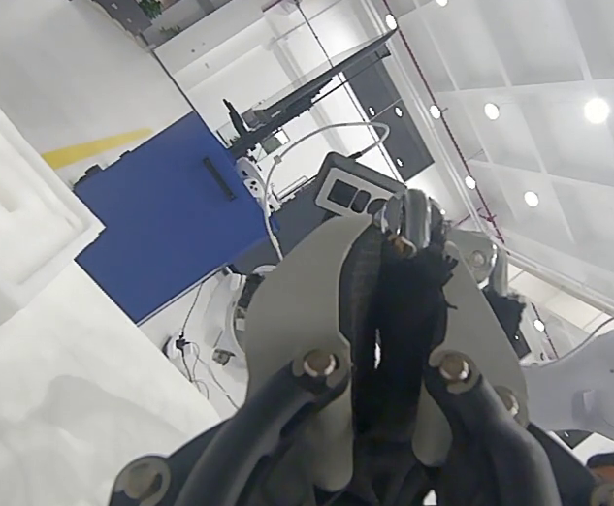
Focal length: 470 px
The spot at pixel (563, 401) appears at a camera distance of 1.8 feet.
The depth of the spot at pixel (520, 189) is 22.4 feet.
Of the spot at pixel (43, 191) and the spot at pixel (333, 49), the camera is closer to the spot at pixel (43, 191).
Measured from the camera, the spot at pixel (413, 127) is 25.6 feet away.
